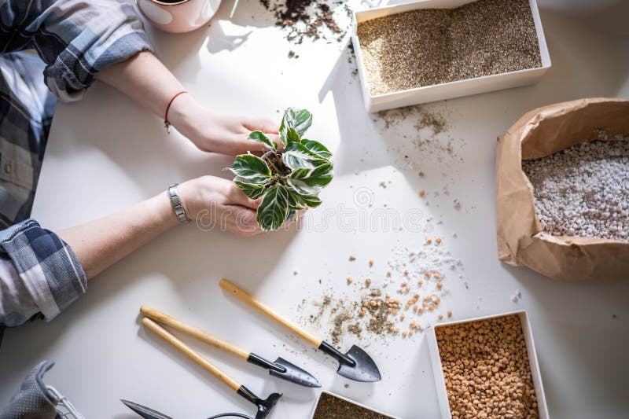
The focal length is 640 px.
- the spot at (x=424, y=354) to the wristwatch at (x=177, y=203) straight line (cm): 35
- the wristwatch camera range (cm): 78
- sensor-to-potted plant at (x=285, y=170) distance (cm): 72
